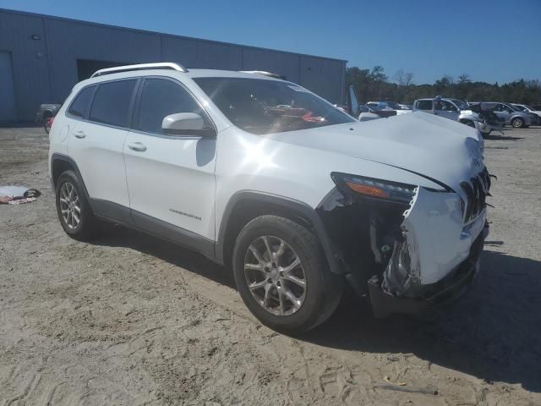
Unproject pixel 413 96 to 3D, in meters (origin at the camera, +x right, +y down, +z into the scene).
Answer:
(19.56, -14.60, 62.62)

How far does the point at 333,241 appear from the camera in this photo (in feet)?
9.04

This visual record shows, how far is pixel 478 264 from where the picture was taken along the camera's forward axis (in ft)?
10.8

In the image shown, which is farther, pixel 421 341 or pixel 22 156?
pixel 22 156

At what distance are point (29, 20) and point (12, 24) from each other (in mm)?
957

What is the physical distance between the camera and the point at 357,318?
11.5 feet

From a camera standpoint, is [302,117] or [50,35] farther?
[50,35]

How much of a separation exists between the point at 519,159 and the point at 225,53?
27.2 metres

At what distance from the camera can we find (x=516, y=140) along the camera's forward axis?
811 inches

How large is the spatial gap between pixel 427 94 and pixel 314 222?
63587 millimetres

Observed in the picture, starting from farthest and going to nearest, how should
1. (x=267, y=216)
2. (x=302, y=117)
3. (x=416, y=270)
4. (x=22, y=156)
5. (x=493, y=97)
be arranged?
(x=493, y=97) → (x=22, y=156) → (x=302, y=117) → (x=267, y=216) → (x=416, y=270)

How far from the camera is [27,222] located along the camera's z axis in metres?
5.93

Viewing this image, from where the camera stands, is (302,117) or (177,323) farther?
(302,117)

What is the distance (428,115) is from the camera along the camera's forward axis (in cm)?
441

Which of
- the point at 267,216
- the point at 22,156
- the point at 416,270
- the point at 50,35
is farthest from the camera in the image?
the point at 50,35

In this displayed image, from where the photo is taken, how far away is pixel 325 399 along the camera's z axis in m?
2.55

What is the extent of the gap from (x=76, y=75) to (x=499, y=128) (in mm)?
24603

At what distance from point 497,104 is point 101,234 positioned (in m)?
32.5

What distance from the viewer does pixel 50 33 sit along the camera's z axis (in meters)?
27.4

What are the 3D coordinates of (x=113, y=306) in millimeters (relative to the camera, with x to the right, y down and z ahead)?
(-1239, 818, 3625)

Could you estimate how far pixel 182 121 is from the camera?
3.32m

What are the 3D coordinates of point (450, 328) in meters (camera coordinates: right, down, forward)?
(1.31, 0.91, 3.32)

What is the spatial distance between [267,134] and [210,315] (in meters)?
1.44
